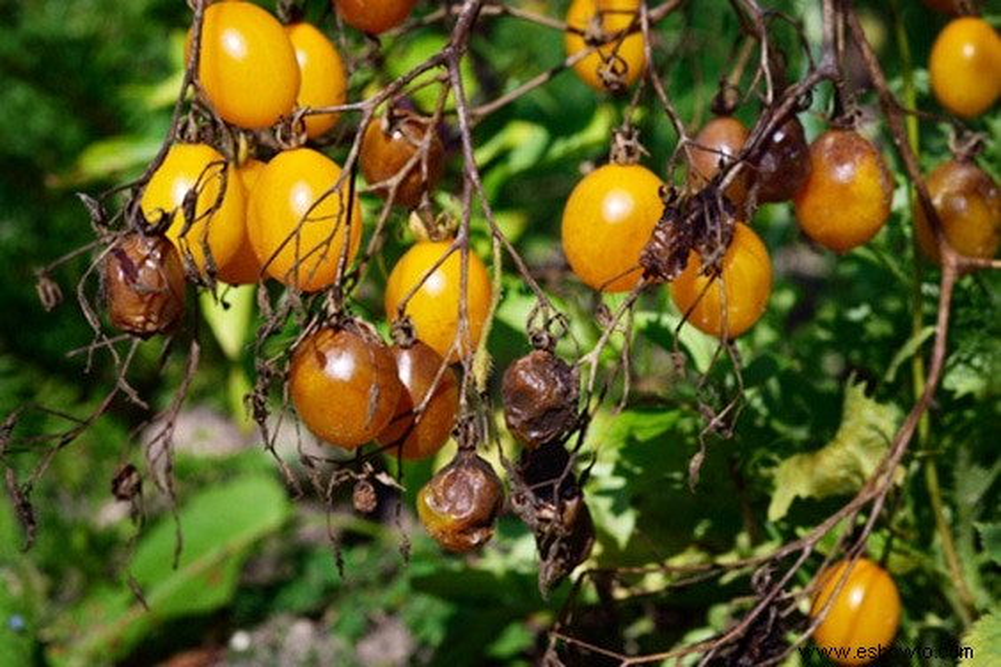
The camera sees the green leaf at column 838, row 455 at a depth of 69.8cm.
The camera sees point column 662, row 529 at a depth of 78.9cm.
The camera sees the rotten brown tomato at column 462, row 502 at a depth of 56.2cm.
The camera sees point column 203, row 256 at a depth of 57.3cm.
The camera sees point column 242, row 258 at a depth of 59.4cm.
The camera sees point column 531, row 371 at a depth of 55.2cm.
